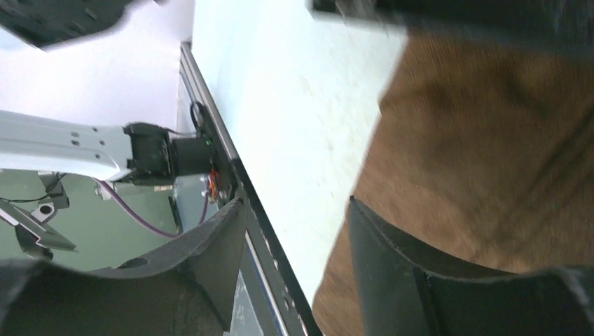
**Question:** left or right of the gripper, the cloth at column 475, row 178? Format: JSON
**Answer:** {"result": "right"}

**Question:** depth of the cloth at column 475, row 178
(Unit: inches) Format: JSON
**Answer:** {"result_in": 5.3}

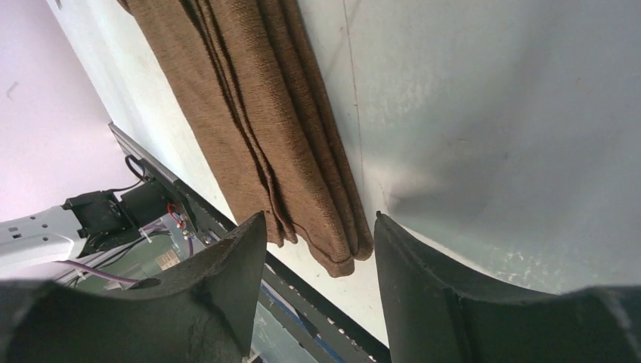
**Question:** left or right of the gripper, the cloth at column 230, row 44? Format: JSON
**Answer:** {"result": "left"}

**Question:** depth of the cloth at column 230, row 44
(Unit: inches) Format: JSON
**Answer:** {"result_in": 5.7}

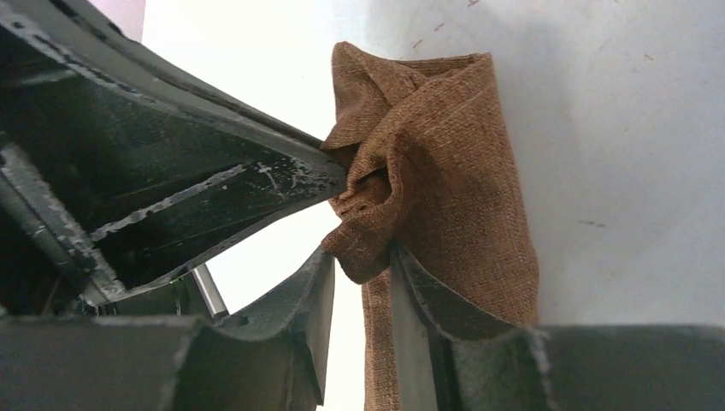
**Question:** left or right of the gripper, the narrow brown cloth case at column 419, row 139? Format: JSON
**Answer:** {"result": "right"}

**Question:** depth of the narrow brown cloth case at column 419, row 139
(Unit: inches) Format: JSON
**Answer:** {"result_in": 4.5}

